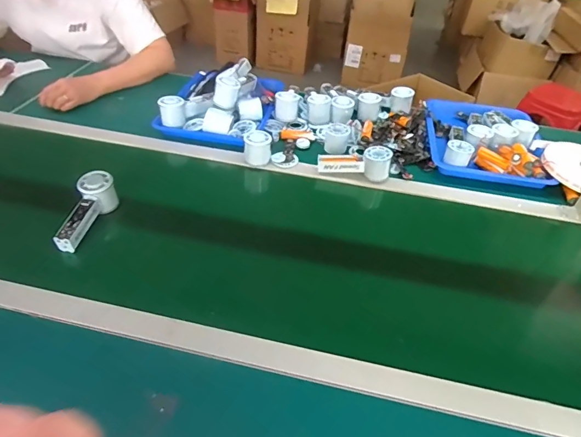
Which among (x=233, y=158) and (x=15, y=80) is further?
(x=15, y=80)

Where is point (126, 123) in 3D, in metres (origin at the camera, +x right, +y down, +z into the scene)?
(-0.463, -0.268, 1.160)

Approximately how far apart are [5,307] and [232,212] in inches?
18.73

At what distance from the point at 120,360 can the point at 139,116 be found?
2.735 feet

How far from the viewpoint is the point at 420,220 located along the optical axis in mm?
895

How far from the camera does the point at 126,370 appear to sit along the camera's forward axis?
504 mm

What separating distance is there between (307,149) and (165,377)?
1.925 feet

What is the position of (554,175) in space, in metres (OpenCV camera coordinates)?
(0.542, -0.087, 0.842)

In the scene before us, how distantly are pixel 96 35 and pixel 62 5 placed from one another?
0.107 m

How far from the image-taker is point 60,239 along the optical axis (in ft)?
2.108

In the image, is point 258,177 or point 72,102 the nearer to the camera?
point 258,177

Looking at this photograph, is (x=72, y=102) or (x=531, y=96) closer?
(x=72, y=102)

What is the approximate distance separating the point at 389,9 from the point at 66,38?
6.833 ft

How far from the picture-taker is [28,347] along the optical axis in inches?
20.33

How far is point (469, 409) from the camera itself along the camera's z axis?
50.8 centimetres

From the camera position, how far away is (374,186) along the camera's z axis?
0.867 meters

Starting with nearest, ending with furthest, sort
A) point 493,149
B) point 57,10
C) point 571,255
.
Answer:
point 571,255 < point 493,149 < point 57,10

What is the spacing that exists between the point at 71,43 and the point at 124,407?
110.4cm

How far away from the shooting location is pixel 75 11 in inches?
45.26

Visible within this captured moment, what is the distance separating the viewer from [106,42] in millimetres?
1217

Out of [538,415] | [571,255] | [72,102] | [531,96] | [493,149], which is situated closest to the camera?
[538,415]

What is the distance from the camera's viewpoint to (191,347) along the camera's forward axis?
1.787ft

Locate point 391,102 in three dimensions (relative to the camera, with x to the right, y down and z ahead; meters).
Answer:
(0.262, -0.302, 1.069)
